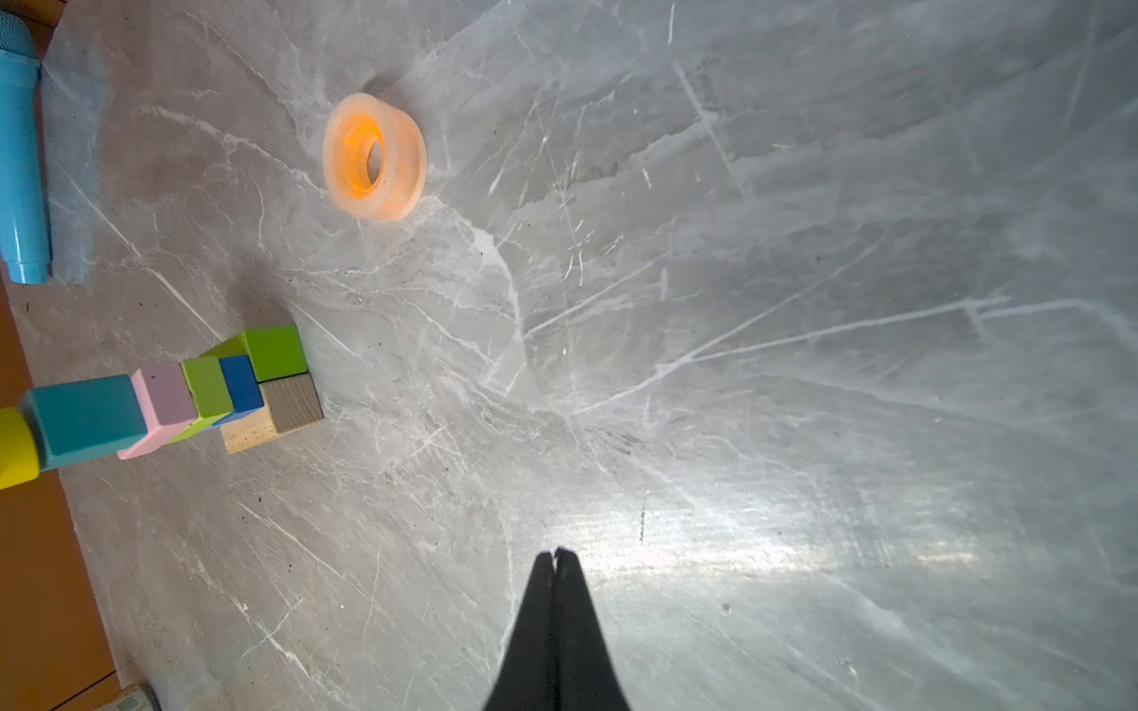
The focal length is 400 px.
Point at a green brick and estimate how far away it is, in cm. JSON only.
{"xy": [274, 351], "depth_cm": 24.0}
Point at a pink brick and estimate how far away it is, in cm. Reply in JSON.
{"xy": [160, 381], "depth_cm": 19.3}
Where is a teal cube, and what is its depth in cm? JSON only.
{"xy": [85, 418], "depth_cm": 17.8}
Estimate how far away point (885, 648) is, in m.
0.134
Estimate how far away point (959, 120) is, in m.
0.111
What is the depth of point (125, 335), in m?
0.372
